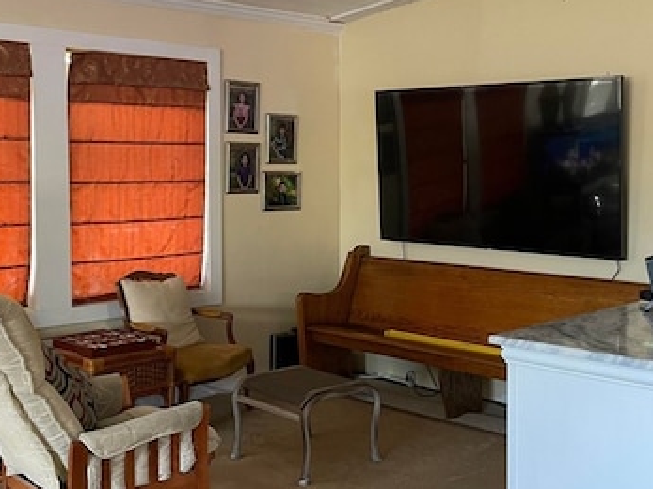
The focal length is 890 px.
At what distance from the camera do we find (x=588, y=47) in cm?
479

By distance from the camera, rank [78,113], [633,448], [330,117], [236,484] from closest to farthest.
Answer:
[633,448] → [236,484] → [78,113] → [330,117]

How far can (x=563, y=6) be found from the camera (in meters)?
4.88

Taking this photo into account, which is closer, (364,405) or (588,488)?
(588,488)

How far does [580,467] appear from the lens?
2830 millimetres

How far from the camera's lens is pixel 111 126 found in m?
5.11

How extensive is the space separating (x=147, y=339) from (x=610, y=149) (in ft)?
8.59

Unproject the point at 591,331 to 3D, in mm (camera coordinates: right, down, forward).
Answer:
(911, 300, 3011)

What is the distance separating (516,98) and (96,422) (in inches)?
117

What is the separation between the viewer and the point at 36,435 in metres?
2.93

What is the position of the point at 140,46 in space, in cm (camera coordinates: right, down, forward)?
(-108, -115, 518)

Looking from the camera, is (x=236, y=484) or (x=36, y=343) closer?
(x=36, y=343)

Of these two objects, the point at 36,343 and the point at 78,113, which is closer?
the point at 36,343

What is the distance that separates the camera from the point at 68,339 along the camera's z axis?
185 inches

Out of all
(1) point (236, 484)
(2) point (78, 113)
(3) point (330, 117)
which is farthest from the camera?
(3) point (330, 117)

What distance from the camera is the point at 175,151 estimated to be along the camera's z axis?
539 centimetres

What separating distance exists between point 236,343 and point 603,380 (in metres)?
3.23

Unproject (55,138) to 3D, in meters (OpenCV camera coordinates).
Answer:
(-1.46, -0.58, 4.86)

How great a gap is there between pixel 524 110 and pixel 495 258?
0.93 m

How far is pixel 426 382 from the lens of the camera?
5.75m

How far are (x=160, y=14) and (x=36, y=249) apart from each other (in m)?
1.56

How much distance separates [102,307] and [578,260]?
2706 millimetres

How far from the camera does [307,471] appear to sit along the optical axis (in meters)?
4.05
